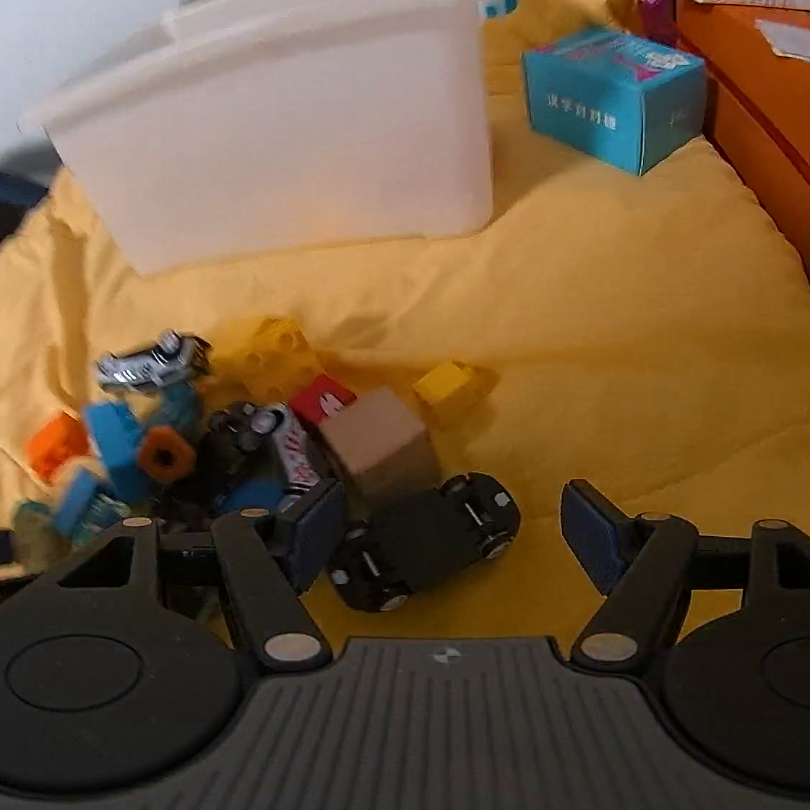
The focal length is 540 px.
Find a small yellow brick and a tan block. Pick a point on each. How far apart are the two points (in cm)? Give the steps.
Small yellow brick: pixel (450, 389), depth ≈ 20.2 cm
Tan block: pixel (381, 445), depth ≈ 17.4 cm
Offset in the image plane ≈ 2.8 cm
Depth offset = 20.2 − 17.4 = 2.8 cm
Total distance = √(offset in the image plane² + depth offset²) = √(2.8² + 2.8²) = 4.0 cm
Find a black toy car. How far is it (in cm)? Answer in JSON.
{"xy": [425, 540], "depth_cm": 16.4}
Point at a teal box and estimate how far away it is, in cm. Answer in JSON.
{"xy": [613, 96], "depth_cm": 28.6}
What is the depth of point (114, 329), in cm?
27.7
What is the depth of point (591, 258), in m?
0.255
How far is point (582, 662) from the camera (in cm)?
5.5
